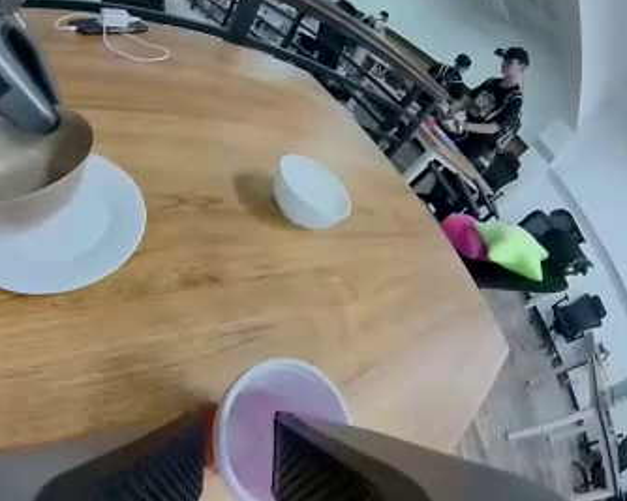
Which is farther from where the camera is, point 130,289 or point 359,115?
point 359,115

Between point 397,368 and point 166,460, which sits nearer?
point 166,460

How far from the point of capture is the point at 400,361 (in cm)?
32.0

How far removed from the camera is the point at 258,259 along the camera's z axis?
10.76 inches

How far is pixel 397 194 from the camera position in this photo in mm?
634

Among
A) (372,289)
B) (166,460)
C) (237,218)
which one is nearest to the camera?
(166,460)

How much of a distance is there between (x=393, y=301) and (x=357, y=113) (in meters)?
2.67

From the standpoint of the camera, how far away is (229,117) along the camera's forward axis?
41.5 cm

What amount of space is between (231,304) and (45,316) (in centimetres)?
14.3

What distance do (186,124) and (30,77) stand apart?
0.724 ft

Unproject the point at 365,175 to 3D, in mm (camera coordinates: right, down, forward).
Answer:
(107, -151, 584)

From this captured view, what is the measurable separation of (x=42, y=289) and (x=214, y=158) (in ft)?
0.82

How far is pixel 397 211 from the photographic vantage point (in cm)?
57.4

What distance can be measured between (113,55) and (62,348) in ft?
1.61

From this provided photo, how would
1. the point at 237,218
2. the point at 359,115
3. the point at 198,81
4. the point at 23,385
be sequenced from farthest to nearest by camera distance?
the point at 359,115, the point at 198,81, the point at 237,218, the point at 23,385

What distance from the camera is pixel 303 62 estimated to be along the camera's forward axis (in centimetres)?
101.5

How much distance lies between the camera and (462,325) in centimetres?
47.8

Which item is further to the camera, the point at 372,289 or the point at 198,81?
the point at 198,81

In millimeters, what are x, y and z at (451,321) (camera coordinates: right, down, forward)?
(231, 112, 458)

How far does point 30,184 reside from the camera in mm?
150

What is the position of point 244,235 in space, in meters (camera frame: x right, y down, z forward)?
(-0.069, -0.016, 0.281)

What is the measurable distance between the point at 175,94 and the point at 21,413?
1.448ft

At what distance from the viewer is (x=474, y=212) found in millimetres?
1427
